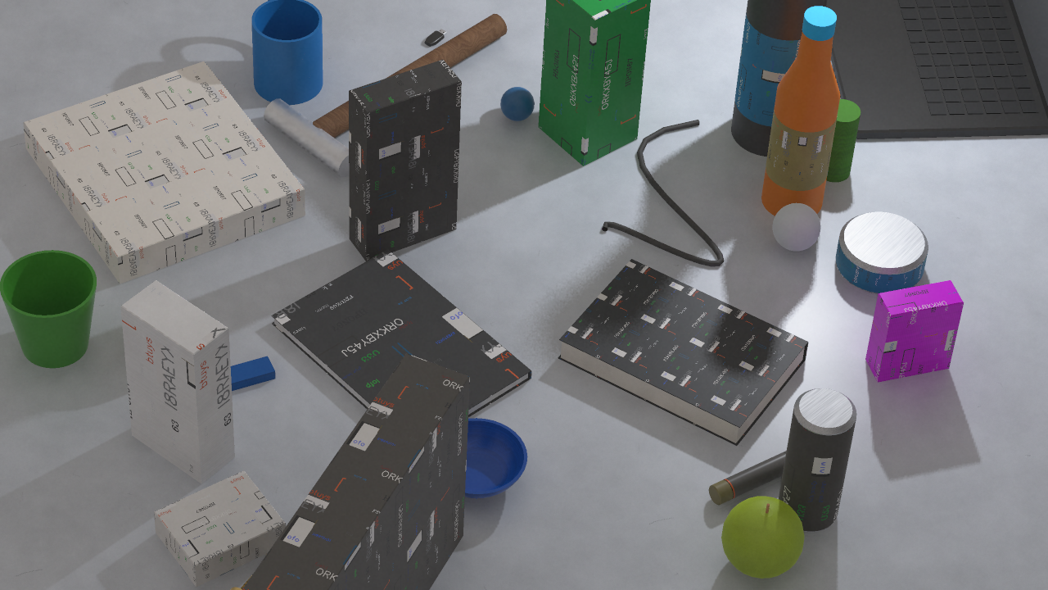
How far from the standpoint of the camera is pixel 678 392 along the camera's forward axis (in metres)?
2.426

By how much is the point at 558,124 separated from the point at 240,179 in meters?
0.324

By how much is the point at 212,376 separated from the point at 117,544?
0.551 feet

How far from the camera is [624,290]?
2.514 metres

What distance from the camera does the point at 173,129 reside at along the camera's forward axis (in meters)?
2.630

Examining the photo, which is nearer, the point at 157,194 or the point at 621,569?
the point at 621,569

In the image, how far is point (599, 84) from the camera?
2.606 metres

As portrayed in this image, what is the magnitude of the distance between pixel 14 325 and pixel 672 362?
1.946 feet

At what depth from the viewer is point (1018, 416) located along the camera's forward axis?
2.457 meters

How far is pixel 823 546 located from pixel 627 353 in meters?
0.262

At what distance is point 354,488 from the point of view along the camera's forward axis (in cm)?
209.6

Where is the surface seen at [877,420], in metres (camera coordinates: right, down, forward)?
(0.320, 0.114, 2.446)

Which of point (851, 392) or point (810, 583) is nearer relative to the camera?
point (810, 583)

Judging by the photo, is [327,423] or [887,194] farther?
[887,194]

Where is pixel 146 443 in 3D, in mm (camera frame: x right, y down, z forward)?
(-333, 131, 2384)

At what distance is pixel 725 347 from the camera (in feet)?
8.098

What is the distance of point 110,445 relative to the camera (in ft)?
7.824
